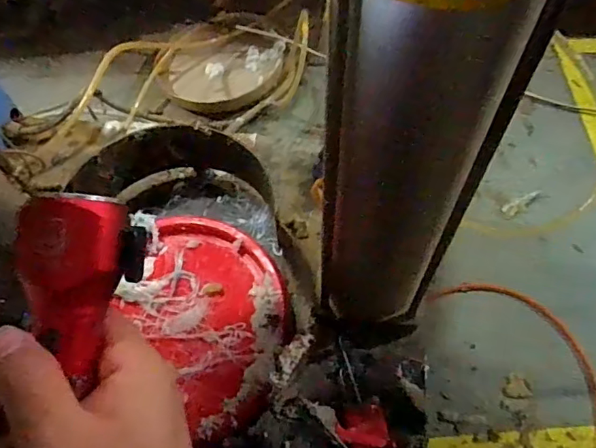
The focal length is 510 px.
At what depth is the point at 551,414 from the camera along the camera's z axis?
795 millimetres

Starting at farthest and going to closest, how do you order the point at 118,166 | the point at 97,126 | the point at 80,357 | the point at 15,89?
the point at 15,89 → the point at 97,126 → the point at 118,166 → the point at 80,357

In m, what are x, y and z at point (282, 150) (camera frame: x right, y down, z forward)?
(-0.025, -0.122, 0.841)

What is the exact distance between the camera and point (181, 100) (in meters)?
1.129

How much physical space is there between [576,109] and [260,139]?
0.680 metres

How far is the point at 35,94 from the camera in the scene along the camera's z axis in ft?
4.143

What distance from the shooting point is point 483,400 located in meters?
0.824

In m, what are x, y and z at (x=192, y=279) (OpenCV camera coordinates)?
(-0.145, 0.076, 0.706)

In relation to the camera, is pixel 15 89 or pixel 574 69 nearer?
pixel 574 69

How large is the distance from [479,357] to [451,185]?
55.0 cm

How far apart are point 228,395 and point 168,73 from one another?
2.599ft

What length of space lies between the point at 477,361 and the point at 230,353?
0.443 metres

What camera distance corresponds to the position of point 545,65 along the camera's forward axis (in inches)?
43.44

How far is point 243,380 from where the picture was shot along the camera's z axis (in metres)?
0.620

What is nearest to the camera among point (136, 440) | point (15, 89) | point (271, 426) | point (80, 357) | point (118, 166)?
point (136, 440)

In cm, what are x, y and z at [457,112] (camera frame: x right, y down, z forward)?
(10.6, -7.4, 33.9)

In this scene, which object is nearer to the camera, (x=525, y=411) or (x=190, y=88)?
(x=525, y=411)

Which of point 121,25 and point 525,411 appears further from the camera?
point 121,25

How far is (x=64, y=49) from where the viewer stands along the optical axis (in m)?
1.246

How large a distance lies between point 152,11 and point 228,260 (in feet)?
2.736

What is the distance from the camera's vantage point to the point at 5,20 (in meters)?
1.157

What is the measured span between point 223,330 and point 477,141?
0.428 m

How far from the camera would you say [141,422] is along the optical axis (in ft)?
0.700
